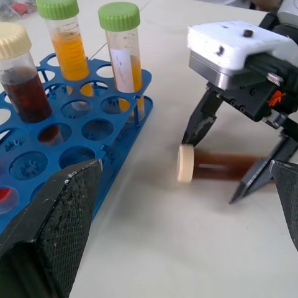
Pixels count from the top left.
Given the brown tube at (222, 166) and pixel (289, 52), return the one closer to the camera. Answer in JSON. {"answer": "pixel (289, 52)"}
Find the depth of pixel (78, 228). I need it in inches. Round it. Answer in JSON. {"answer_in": 3}
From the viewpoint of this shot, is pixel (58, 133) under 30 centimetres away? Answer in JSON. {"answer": true}
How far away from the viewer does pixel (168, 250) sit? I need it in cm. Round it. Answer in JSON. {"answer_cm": 19}
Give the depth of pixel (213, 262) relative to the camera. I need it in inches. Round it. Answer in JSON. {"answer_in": 7}
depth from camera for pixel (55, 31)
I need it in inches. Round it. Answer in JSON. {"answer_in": 9}
